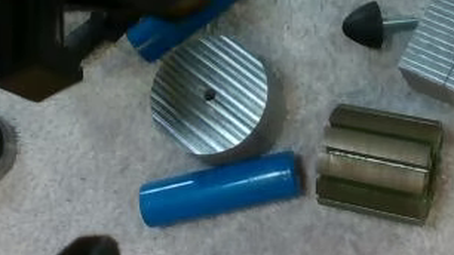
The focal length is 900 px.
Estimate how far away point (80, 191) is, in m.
0.38
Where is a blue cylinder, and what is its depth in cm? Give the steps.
Position in the image: (261, 180)
Endpoints: (139, 208), (298, 172)
Apparent span = √((298 - 139)² + (208 - 172)²) = 163 px
Actual span ≈ 6.5 cm
Distance = focal length · actual span / apparent span = 900 · 6.5 / 163 = 35.9 cm
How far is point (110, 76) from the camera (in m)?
0.40
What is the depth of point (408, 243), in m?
0.35
